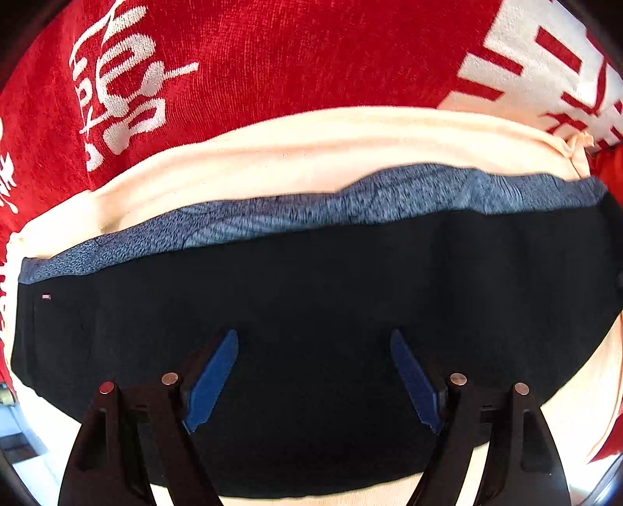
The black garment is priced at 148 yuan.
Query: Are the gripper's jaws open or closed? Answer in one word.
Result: Open
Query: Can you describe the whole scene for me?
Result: Two dark gripper jaws with blue pads reach in from the bottom over a black piece of fabric with a blue-grey band along its top. The fabric lies on a pale cream cloth, and behind that is a red textile with large white characters.
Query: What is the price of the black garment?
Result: 148 yuan
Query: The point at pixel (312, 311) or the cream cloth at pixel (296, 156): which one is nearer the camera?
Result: point at pixel (312, 311)
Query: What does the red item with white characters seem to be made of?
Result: It seems to be made of a soft, fuzzy fabric.
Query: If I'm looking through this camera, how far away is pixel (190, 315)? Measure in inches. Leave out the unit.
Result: 5.2
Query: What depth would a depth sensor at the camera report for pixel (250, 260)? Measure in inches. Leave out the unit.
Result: 5.7
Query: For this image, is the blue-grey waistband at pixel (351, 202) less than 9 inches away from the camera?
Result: Yes.
